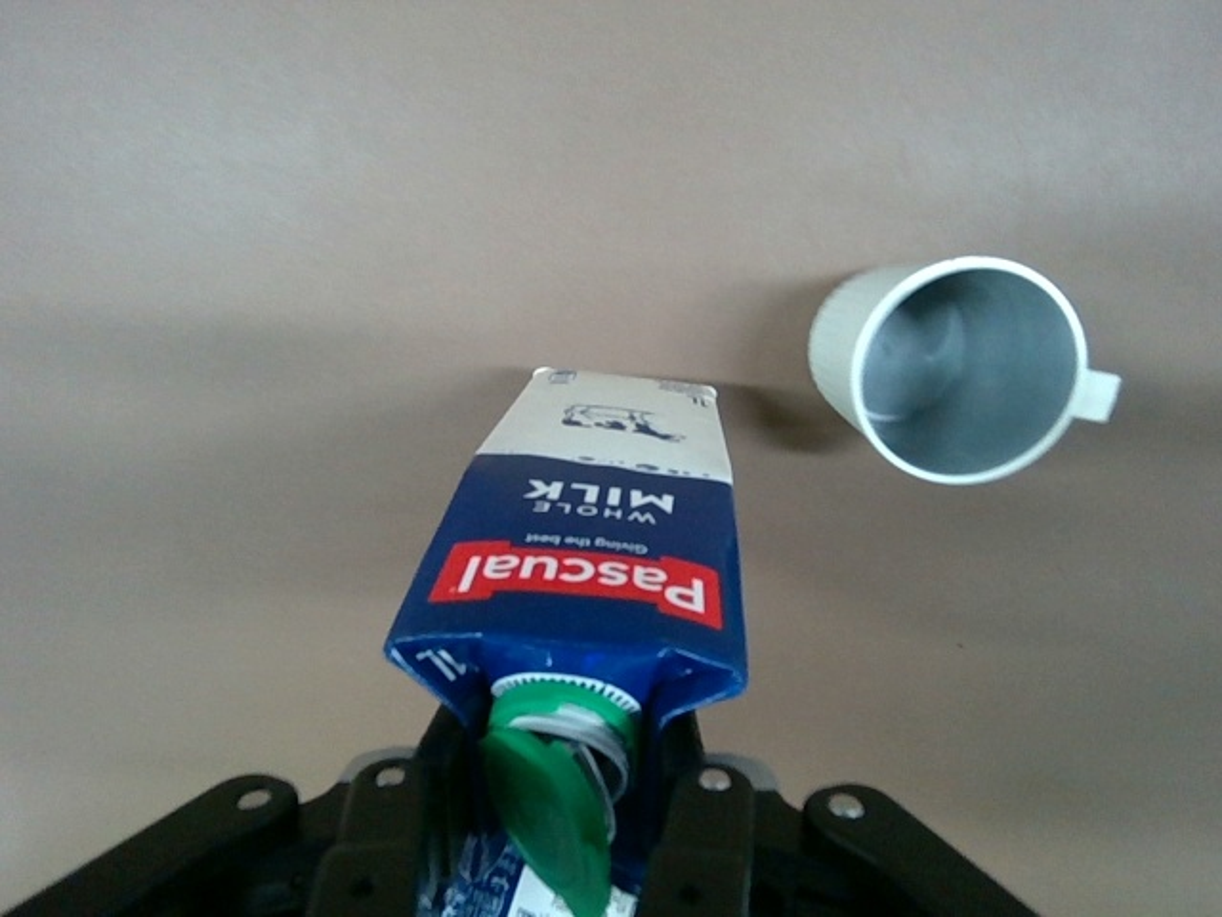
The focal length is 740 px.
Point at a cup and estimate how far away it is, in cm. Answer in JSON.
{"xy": [951, 358], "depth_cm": 35.2}
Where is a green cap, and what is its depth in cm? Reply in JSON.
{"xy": [548, 803], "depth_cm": 12.4}
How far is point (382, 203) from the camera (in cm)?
35.1
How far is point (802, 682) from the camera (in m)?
0.41
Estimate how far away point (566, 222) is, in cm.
34.9
